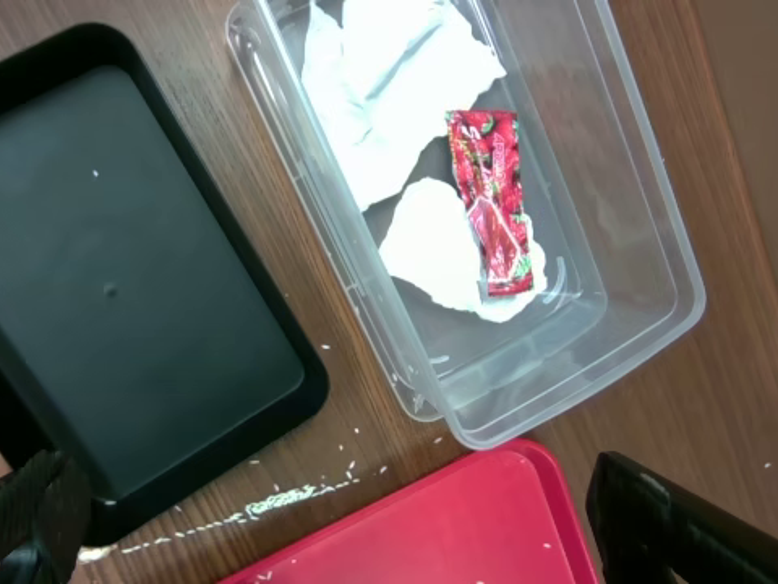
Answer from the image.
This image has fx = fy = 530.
L/R offset to the black tray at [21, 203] from the tips? Use a full sentence.
=> The off-center distance of the black tray from the gripper centerline is 19.9 cm to the left.
Robot, how far forward along the gripper's axis is the black tray from your fingertips? Use a full sentence.
=> Moving straight along its axis, the tool tip reaches the level of the black tray after 24.8 cm.
